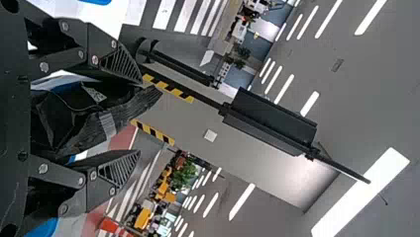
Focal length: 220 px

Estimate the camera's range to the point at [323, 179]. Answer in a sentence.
I'd estimate 2.44 metres.
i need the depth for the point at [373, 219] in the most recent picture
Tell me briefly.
1.76 metres from the camera.
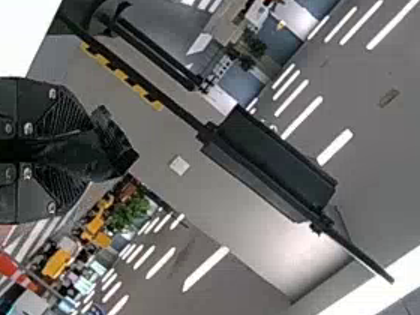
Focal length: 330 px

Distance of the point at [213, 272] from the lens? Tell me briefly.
About 4.76 metres from the camera.
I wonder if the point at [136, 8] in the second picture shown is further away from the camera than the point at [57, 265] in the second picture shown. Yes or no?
No.
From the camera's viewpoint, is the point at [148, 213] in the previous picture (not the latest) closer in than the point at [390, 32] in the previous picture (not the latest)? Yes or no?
No.
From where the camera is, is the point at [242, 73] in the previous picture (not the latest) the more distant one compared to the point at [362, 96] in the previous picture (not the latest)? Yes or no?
Yes.
